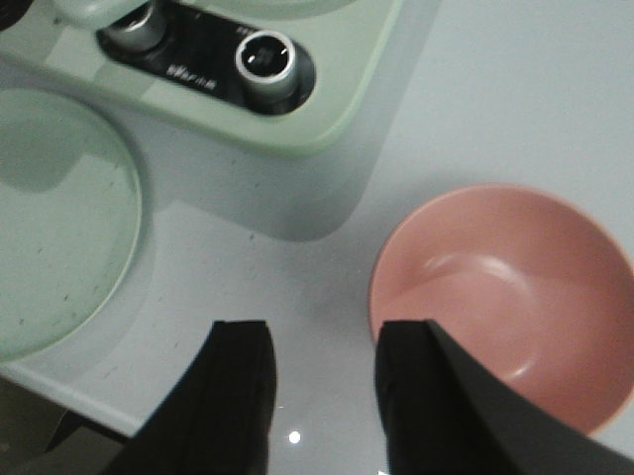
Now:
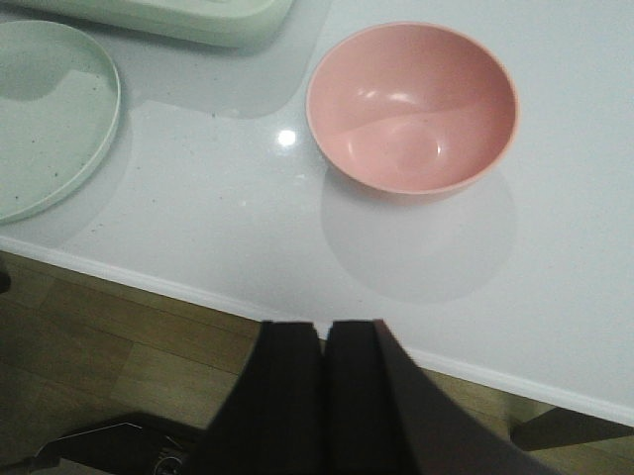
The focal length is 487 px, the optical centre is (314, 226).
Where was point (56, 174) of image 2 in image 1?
[67, 298]
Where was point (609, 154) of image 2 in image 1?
out of view
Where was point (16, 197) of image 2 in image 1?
[20, 324]
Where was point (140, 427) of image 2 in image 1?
hidden
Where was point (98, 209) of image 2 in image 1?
[112, 347]
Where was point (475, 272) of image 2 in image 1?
out of view
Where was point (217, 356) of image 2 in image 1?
hidden
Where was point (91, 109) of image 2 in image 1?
[108, 213]
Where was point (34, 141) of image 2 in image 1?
[41, 249]
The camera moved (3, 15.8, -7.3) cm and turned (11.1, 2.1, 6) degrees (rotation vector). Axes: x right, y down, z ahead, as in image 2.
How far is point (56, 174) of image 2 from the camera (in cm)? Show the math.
Same point in image 1: (67, 298)
Lens distortion: small
Without the rotation = (67, 298) rotated by (-11.1, -2.1, -6) degrees = (44, 430)
Parallax in y = 430 - 174 = 256 px
Pixels from centre = 430 - 226 = 204 px
Depth = (focal length * move down - pixels from centre * move ahead) / parallax = (487 * 15.8 - 204 * (-7.3)) / 256 = (7694.6 - (-1489.2)) / 256 = 9183.8 / 256 = 35.9 cm
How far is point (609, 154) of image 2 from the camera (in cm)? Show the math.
Same point in image 1: out of view, so can't triangulate
Estimated depth ~ 35.9 cm
